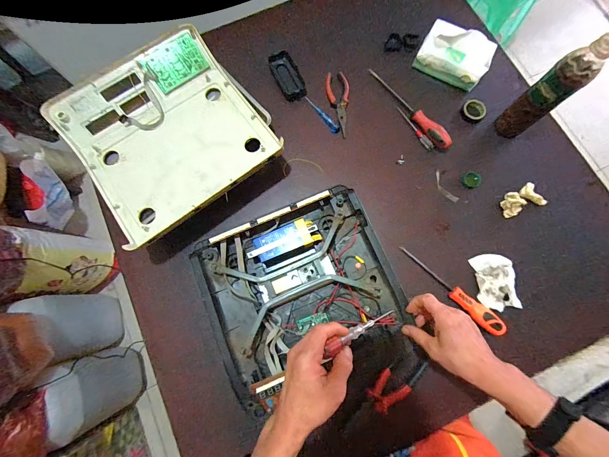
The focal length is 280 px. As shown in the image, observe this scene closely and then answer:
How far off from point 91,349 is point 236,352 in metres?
0.843

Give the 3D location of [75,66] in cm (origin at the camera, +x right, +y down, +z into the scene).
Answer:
(-83.9, -59.2, 103.1)

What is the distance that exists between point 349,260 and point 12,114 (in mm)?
1923

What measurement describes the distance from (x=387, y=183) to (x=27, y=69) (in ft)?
6.036

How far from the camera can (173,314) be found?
0.535 metres

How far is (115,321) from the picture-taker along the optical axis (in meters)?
1.162

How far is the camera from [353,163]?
594 mm

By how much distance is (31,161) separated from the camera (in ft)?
3.953

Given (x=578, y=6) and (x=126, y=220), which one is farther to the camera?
(x=578, y=6)

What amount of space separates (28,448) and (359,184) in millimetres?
1096

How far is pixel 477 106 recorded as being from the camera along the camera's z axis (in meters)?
0.600

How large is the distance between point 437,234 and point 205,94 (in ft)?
1.845

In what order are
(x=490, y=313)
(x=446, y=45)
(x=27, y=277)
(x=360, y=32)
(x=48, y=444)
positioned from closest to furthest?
1. (x=490, y=313)
2. (x=446, y=45)
3. (x=360, y=32)
4. (x=48, y=444)
5. (x=27, y=277)

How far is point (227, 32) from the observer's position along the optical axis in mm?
639

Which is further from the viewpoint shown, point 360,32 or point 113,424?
point 113,424

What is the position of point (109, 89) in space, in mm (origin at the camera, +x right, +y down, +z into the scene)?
(-400, -285, 576)

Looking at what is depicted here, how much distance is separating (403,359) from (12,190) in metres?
1.471

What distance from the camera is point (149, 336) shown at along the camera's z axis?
51.5 centimetres

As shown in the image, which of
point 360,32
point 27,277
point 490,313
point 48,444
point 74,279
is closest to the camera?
point 490,313

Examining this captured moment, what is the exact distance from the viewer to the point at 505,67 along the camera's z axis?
62.5cm

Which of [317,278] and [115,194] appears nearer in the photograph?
[317,278]

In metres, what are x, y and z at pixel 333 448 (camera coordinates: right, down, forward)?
(0.048, 0.360, 0.456)

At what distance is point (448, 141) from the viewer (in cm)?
57.1
